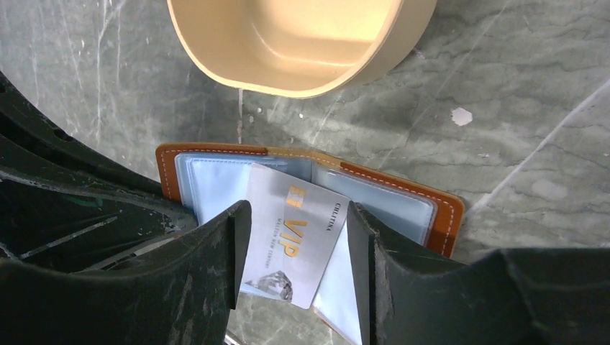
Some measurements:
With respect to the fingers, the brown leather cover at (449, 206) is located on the right.
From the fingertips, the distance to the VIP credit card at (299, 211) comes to 1.3 centimetres.
